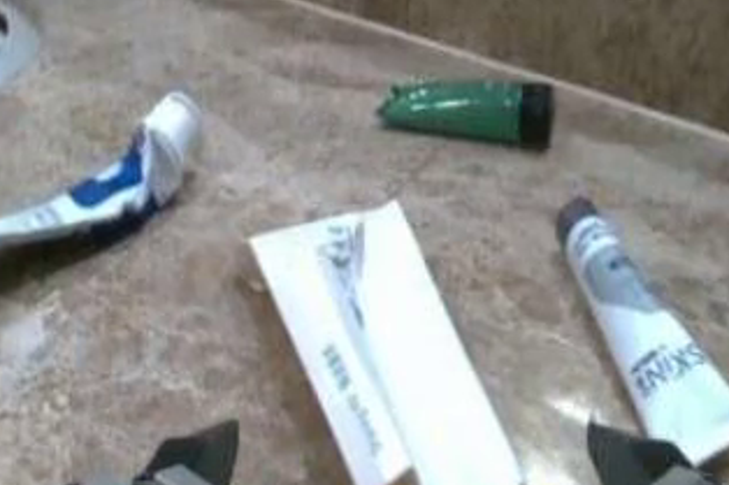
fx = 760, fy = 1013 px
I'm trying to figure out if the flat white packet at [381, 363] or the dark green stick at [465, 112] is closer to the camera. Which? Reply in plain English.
the flat white packet
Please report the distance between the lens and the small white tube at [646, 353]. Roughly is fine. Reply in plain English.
Somewhere near 28 centimetres.
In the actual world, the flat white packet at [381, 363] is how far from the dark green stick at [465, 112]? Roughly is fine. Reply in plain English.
About 18 centimetres apart.
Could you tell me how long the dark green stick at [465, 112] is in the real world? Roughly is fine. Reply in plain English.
Approximately 10 centimetres.
